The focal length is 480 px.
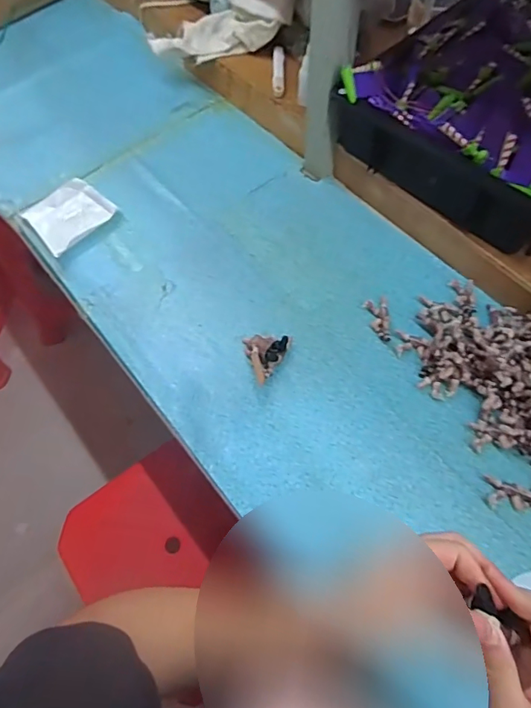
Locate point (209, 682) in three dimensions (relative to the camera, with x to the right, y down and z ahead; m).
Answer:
(-0.042, 0.247, 0.362)

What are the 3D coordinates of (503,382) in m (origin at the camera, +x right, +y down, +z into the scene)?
(0.266, 0.031, 0.538)

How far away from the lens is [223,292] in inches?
25.33

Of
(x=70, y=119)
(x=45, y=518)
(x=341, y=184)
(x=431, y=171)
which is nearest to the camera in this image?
(x=431, y=171)

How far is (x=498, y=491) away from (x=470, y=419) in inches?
3.26

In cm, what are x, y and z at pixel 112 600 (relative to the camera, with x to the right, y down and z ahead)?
(-13.5, 21.7, 42.3)

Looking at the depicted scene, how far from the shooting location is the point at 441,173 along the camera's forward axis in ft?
1.88

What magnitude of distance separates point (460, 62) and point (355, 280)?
29.1cm

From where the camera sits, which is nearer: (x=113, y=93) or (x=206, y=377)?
(x=206, y=377)

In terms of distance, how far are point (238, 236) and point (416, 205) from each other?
0.24 meters

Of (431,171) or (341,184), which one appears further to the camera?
(341,184)

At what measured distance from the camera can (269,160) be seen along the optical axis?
75.7 centimetres

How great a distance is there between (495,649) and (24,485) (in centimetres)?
122.1

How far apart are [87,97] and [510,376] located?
0.85m

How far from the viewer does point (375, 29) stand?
0.78 m

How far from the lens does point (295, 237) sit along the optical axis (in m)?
0.68

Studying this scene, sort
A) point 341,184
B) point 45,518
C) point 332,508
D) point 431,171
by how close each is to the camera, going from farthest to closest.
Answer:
1. point 45,518
2. point 341,184
3. point 431,171
4. point 332,508

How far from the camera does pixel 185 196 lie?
0.73 metres

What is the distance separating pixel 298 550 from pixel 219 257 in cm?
39.3

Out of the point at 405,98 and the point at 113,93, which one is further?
the point at 113,93

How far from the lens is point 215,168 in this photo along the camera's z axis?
0.76 meters

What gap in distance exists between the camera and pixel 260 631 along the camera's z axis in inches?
15.56

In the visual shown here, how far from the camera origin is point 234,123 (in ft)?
2.63
